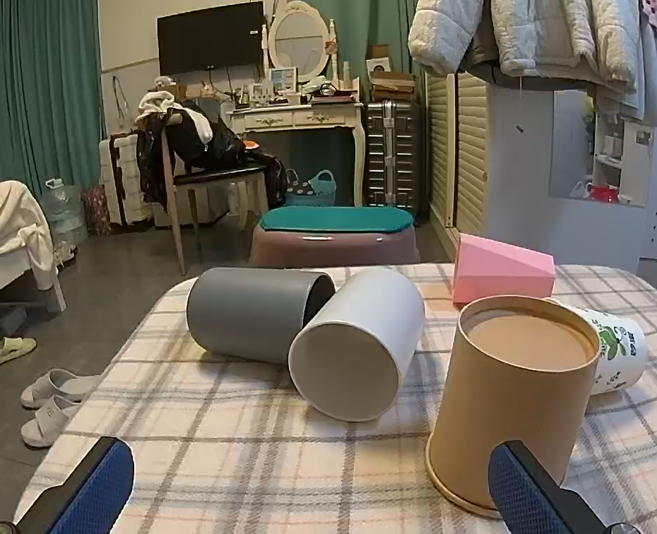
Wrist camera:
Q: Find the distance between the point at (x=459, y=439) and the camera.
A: 0.19 meters
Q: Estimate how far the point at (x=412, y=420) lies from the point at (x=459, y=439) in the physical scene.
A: 0.07 meters
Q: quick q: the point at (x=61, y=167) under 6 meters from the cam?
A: yes
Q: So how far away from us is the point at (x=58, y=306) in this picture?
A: 1.57 meters
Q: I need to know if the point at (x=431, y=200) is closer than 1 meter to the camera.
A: no
